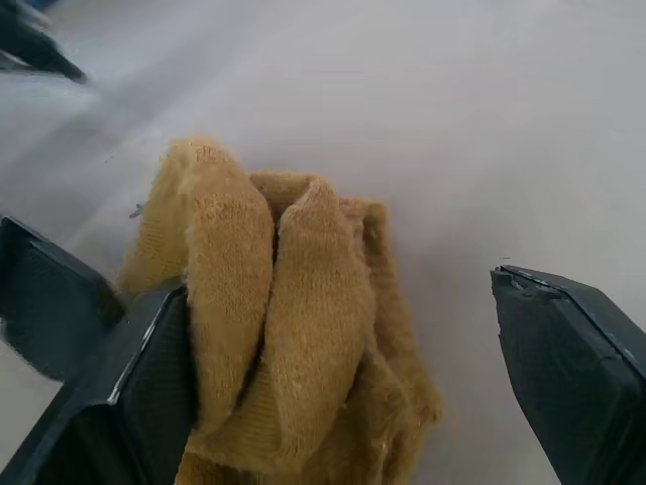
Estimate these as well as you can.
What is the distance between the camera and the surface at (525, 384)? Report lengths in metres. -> about 0.080 metres
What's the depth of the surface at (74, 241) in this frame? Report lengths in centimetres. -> about 15.5 centimetres
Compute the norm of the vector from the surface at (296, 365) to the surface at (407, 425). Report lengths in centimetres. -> about 3.3 centimetres
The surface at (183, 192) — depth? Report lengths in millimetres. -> about 90 millimetres
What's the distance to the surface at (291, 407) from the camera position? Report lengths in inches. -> about 3.0 inches
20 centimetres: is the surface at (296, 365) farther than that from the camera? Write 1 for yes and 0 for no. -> 0
